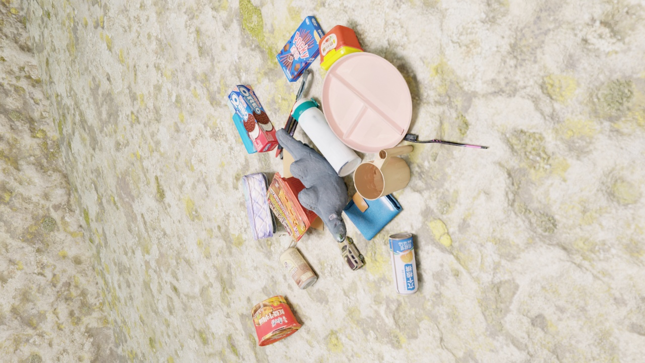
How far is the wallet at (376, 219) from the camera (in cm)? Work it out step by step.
Endpoints: (357, 228), (392, 194)
Real size ≈ 11.6 cm
Apparent size = sqrt((392 - 357)^2 + (228 - 194)^2) = 49 px
Focal length ≈ 460 px
Distance = focal length * real size / apparent size = 460 * 11.6 / 49 = 108.9 cm
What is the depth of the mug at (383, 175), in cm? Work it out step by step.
Endpoints: (353, 173), (412, 151)
Real size ≈ 13.6 cm
Apparent size = sqrt((412 - 353)^2 + (173 - 151)^2) = 63 px
Distance = focal length * real size / apparent size = 460 * 13.6 / 63 = 99.3 cm
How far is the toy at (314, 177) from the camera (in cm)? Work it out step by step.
Endpoints: (278, 129), (341, 242)
Real size ≈ 31.5 cm
Apparent size = sqrt((341 - 278)^2 + (242 - 129)^2) = 129 px
Distance = focal length * real size / apparent size = 460 * 31.5 / 129 = 112.3 cm
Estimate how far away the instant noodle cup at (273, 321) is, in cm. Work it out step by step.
Endpoints: (258, 344), (301, 324)
Real size ≈ 14.3 cm
Apparent size = sqrt((301 - 258)^2 + (344 - 324)^2) = 47 px
Distance = focal length * real size / apparent size = 460 * 14.3 / 47 = 140.0 cm
